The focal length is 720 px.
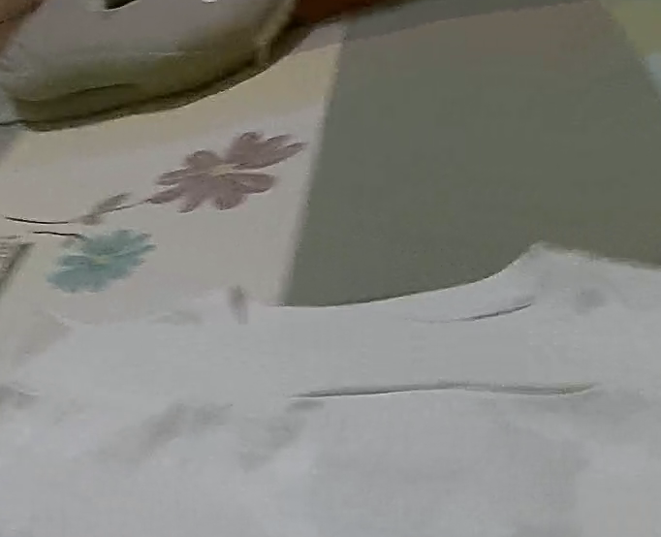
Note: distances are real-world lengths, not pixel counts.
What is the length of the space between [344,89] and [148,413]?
35.2 cm

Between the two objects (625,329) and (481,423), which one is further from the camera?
(625,329)

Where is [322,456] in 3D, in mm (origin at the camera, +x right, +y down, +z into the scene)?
(-2, 69, 265)

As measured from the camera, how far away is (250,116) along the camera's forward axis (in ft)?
1.911

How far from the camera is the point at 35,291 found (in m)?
0.458

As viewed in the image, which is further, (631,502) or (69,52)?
(69,52)

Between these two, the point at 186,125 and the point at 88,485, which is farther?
the point at 186,125

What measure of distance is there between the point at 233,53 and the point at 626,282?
1.468ft

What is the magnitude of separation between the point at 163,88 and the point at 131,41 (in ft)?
0.185

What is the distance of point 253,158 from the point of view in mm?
522

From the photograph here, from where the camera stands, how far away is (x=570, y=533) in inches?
8.56

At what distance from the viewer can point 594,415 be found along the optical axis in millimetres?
251

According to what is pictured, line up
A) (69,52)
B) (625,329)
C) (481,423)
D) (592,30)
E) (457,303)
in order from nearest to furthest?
(481,423)
(625,329)
(457,303)
(592,30)
(69,52)

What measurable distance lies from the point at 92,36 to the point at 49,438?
491 mm

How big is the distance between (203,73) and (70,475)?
452 mm

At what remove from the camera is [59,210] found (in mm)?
545

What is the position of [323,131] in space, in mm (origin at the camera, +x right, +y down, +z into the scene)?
(-3, -99, 522)

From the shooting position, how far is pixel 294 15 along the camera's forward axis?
741 mm

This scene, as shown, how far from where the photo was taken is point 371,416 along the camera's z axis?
0.271 metres

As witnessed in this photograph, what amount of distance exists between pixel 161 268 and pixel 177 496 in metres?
0.198

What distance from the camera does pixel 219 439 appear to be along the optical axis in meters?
0.283

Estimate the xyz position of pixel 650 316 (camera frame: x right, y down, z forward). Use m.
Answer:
(0.138, 0.015, 0.287)

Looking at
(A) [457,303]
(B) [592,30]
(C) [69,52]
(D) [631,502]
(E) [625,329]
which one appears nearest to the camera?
(D) [631,502]
